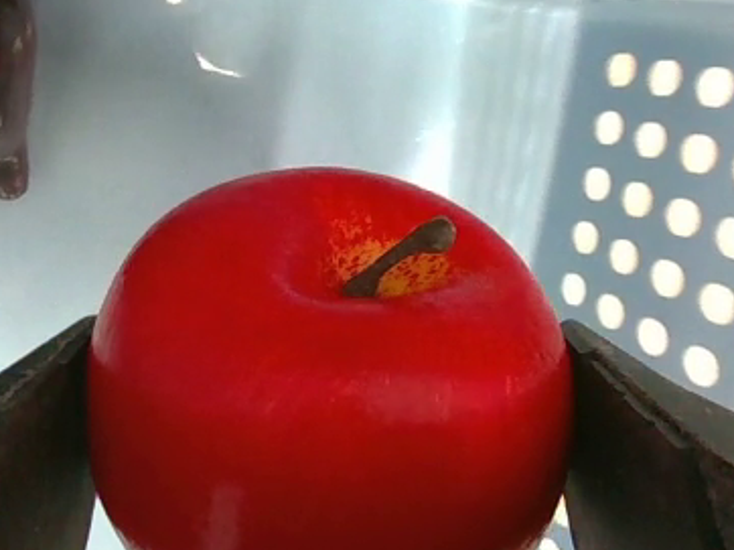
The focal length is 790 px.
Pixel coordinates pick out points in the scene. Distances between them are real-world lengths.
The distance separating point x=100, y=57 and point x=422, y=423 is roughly 125 mm.
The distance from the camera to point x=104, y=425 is 110 mm.
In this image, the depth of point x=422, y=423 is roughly 99 mm.
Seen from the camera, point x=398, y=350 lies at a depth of 103 mm.
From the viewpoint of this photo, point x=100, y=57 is 178 mm away.
